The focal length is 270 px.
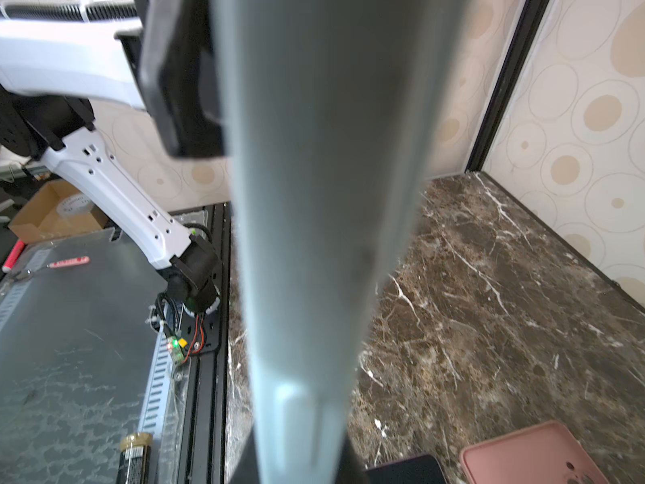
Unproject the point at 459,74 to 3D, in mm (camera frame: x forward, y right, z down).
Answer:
(682, 326, -379)

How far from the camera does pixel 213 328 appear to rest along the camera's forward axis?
480 mm

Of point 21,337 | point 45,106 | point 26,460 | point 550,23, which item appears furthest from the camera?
point 550,23

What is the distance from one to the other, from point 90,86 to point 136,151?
18.08 inches

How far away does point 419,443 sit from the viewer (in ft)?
0.224

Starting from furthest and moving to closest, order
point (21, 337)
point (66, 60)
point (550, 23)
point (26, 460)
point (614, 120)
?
point (550, 23)
point (614, 120)
point (21, 337)
point (26, 460)
point (66, 60)

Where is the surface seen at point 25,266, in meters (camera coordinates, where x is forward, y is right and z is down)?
(0.588, -0.718, 0.055)

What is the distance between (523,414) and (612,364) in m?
0.173

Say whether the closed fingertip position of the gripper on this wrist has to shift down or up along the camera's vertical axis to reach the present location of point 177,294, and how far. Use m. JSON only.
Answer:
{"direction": "down", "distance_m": 0.033}

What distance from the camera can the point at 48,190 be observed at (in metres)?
0.715

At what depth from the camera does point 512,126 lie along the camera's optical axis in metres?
0.731

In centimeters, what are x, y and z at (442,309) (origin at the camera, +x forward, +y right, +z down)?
(51.6, 21.4, 11.4)

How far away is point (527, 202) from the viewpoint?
728 millimetres

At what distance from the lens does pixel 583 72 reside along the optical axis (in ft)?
1.870

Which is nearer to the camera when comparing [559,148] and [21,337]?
[21,337]

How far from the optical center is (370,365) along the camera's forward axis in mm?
448

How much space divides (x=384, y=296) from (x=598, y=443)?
315 mm

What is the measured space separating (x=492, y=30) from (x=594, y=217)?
0.433m

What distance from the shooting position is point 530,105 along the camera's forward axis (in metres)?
0.680

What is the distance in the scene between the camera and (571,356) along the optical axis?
18.11 inches

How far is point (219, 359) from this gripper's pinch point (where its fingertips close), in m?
0.420

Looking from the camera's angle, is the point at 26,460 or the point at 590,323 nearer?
the point at 26,460

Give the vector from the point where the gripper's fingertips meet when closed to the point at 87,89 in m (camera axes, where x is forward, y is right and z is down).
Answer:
(0.123, -0.196, -0.175)

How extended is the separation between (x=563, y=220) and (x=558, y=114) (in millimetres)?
216

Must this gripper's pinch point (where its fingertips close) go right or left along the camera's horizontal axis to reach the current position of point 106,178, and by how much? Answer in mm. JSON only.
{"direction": "left", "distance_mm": 273}

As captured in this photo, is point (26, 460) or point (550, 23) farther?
point (550, 23)

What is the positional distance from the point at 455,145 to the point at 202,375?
833 millimetres
